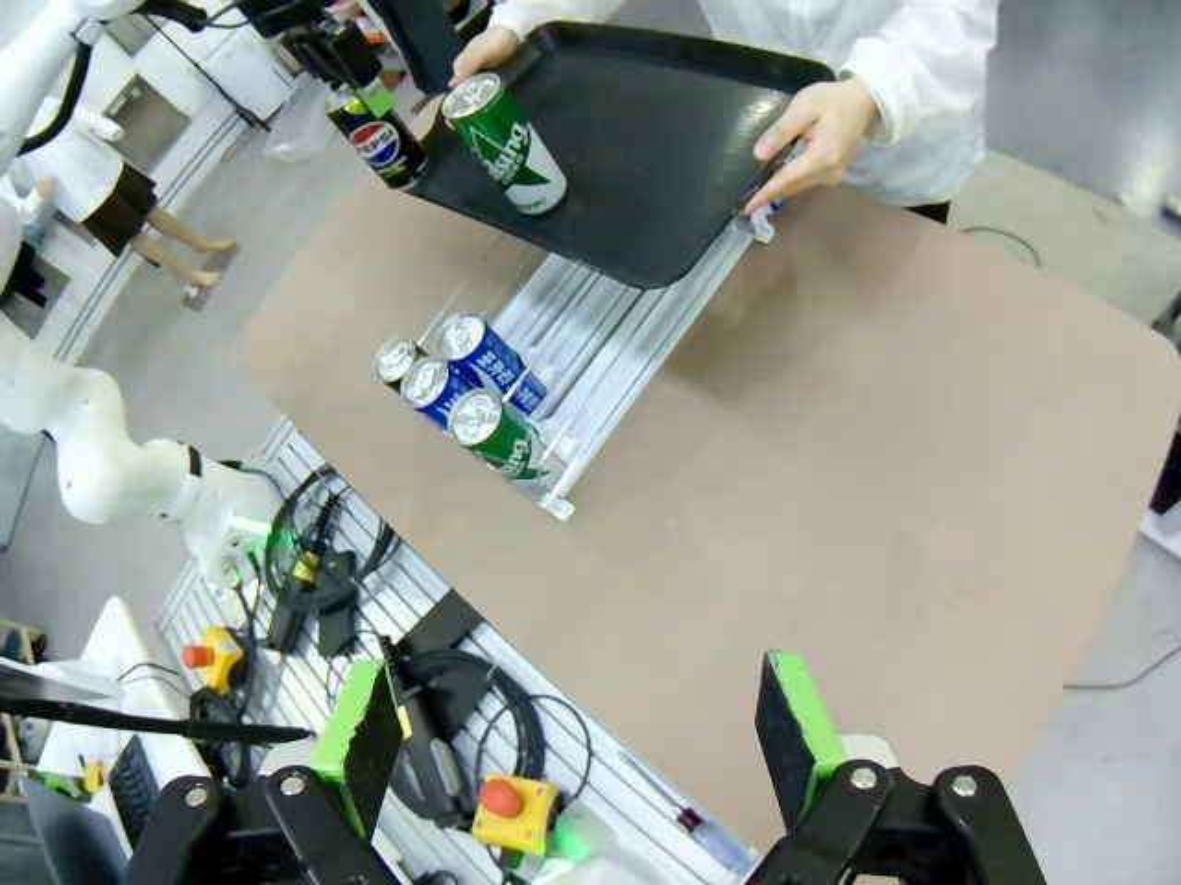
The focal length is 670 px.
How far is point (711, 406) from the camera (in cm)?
63.5
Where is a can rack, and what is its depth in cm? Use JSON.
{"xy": [587, 332], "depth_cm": 71.4}
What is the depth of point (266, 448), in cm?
109.3
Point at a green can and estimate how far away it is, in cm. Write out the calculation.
Position in the image: (486, 424)
Opposite edges: (489, 461), (523, 417)
Apparent span = sqrt((523 - 489)**2 + (461 - 417)**2) = 56 px
Real span ~ 4.7 cm
Distance = focal length * real span / apparent span = 670 * 4.7 / 56 = 56.2 cm
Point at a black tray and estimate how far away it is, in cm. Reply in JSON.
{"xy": [650, 118], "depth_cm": 56.8}
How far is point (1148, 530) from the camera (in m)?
1.091
